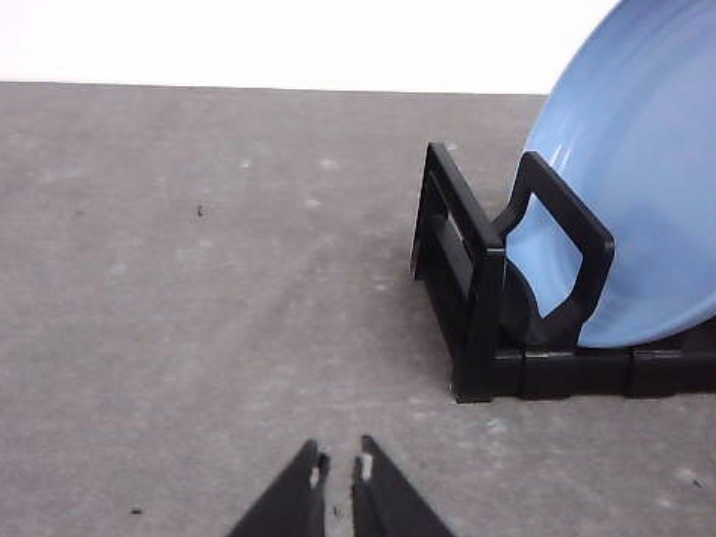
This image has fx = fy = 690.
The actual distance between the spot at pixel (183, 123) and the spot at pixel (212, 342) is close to 32.5 centimetres.
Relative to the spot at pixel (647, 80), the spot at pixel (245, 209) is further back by 10.0 centimetres.
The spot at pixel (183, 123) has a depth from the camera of 60.5 centimetres.
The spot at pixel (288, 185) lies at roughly 50.4 centimetres from the camera.
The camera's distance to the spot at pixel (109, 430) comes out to 28.0 centimetres.
